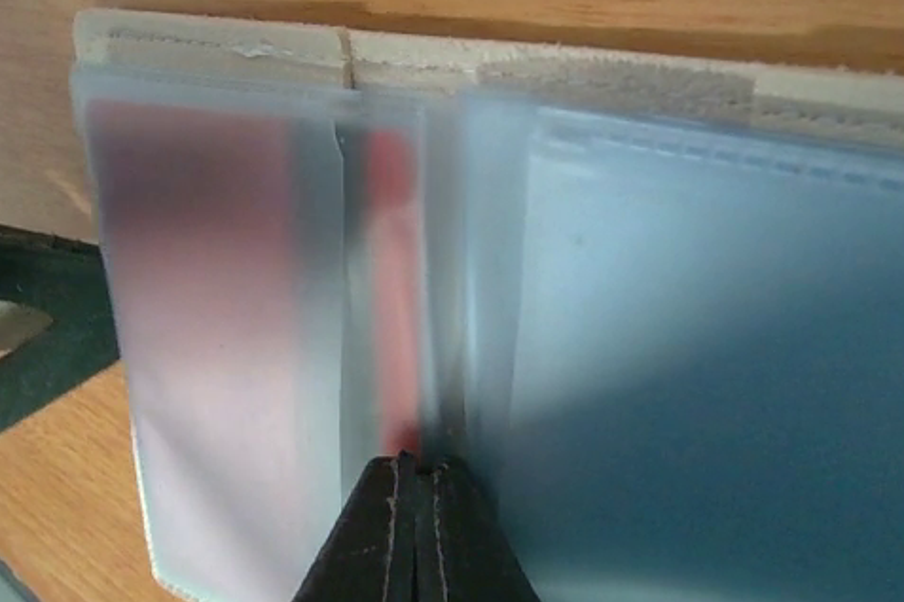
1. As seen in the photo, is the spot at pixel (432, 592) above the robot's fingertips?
no
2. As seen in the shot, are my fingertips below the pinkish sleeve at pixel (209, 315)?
yes
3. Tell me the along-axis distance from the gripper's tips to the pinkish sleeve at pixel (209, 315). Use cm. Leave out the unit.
1.8
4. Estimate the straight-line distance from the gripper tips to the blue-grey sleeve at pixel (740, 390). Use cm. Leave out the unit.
4.8
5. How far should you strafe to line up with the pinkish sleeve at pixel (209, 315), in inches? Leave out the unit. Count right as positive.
-1.2
